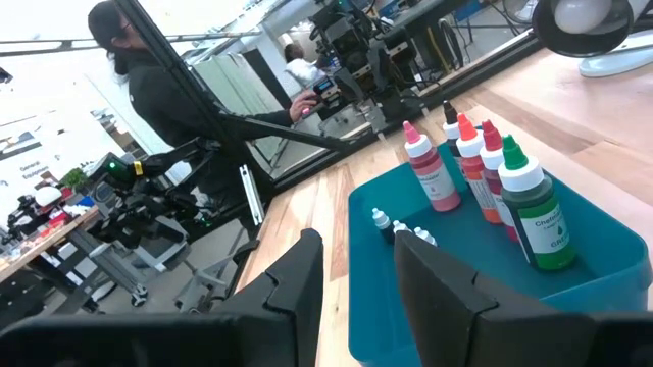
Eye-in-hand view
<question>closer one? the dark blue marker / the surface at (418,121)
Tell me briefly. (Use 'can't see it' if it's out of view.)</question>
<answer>can't see it</answer>
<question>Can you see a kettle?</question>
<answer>no</answer>
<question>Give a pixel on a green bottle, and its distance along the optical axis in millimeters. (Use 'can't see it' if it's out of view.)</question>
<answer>(539,220), 238mm</answer>
